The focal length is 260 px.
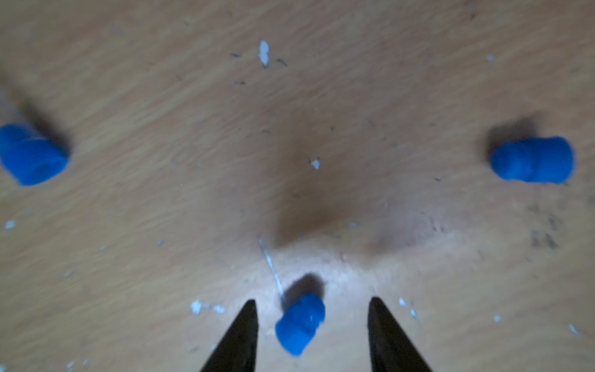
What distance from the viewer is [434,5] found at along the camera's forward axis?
0.278 ft

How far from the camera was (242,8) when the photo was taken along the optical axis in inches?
3.55

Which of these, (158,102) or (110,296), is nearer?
(158,102)

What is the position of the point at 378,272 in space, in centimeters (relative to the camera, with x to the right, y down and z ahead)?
(3.6, 3.5, 11.3)

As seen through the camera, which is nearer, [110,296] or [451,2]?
[451,2]

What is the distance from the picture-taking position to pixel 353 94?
3.73 inches

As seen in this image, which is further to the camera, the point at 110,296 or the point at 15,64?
the point at 110,296

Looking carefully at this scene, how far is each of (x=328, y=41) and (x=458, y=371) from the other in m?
0.151

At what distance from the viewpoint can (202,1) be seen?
91 mm

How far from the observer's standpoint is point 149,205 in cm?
11.4

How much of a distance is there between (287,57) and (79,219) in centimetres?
11.3

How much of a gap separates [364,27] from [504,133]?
65 millimetres

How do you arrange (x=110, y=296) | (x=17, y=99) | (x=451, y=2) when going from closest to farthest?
(x=451, y=2)
(x=17, y=99)
(x=110, y=296)

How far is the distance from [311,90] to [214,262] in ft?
0.266

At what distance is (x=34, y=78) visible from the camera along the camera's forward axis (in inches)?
4.07

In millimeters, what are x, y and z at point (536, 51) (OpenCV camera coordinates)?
(87, -45, 86)

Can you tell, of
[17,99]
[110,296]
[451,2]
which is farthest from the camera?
[110,296]

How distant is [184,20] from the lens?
0.093 metres

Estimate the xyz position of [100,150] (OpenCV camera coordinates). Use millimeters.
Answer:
(-82, -14, 109)

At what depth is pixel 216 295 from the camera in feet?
0.404

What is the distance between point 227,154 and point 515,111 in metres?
0.112

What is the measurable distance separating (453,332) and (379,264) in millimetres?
47

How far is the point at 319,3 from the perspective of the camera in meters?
0.088
